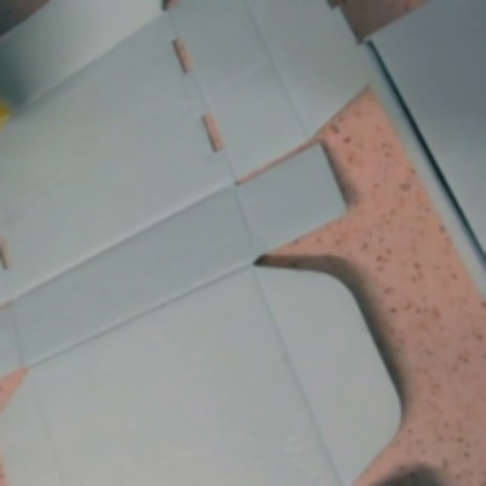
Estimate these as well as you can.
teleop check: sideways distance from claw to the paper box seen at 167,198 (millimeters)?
left: 39 mm
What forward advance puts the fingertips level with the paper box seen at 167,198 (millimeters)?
186 mm
